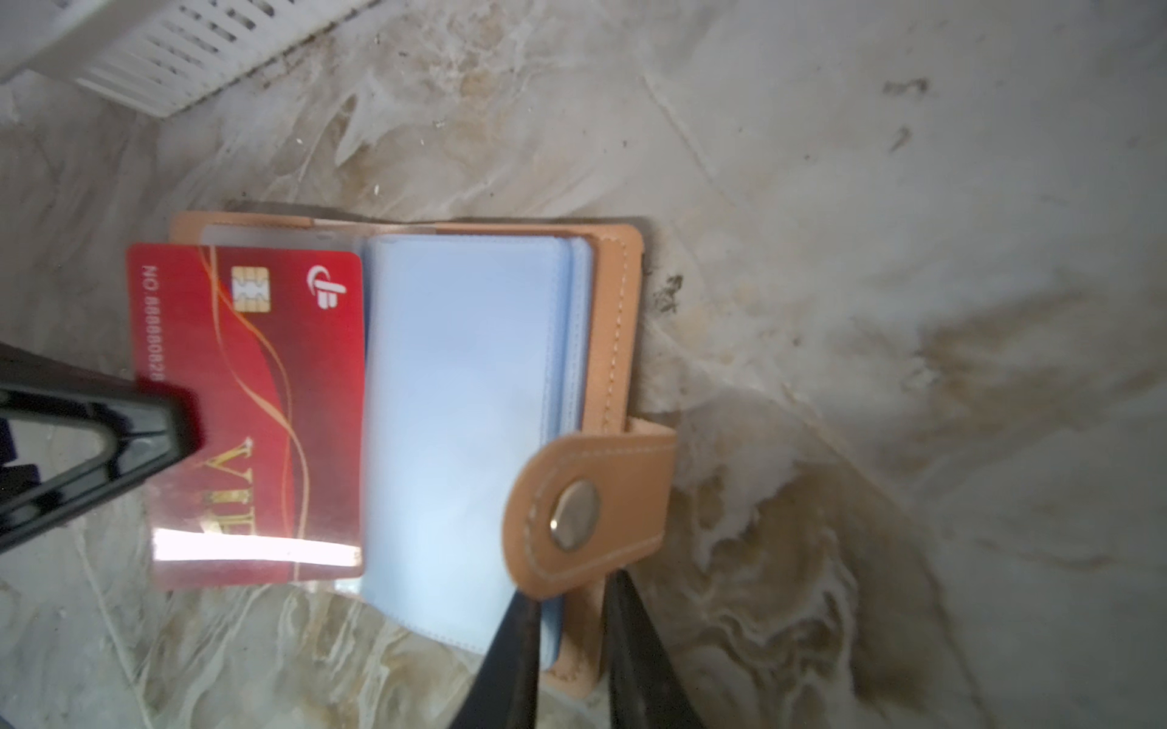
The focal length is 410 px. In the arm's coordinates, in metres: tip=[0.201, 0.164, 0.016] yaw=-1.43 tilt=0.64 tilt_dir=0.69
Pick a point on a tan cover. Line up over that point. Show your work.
Tan cover: pixel (619, 314)
Spot straight below the gripper: (580, 592)
Gap right in the picture: about 0.011 m
Gap up in the picture: about 0.060 m
Picture right, in the arm's axes = (cos(yaw), sin(yaw)) = (cos(-1.43), sin(-1.43)) = (0.140, -0.990)
Picture up, in the arm's axes = (-sin(yaw), cos(yaw)) = (0.990, 0.140)
Move = gap right * picture right + gap up * picture up = 0.011 * (0.140, -0.990) + 0.060 * (0.990, 0.140) = (0.061, -0.002) m
Target = tip + move = (0.201, 0.164) + (0.061, -0.002) = (0.262, 0.162) m
Distance to move = sqrt(0.061^2 + (-0.002)^2) = 0.061 m
Already lined up (within 0.02 m)? 0.061 >= 0.02, so no
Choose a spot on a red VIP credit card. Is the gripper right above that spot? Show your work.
Red VIP credit card: pixel (253, 379)
Spot straight below the gripper: (580, 592)
Gap right in the picture: about -0.087 m
Gap up in the picture: about 0.047 m
Picture right, in the arm's axes = (cos(yaw), sin(yaw)) = (cos(-1.43), sin(-1.43)) = (0.140, -0.990)
Picture up, in the arm's axes = (-sin(yaw), cos(yaw)) = (0.990, 0.140)
Move = gap right * picture right + gap up * picture up = -0.087 * (0.140, -0.990) + 0.047 * (0.990, 0.140) = (0.034, 0.093) m
Target = tip + move = (0.201, 0.164) + (0.034, 0.093) = (0.235, 0.257) m
Distance to move = sqrt(0.034^2 + 0.093^2) = 0.099 m
Lined up (within 0.02 m)? 0.099 >= 0.02, so no
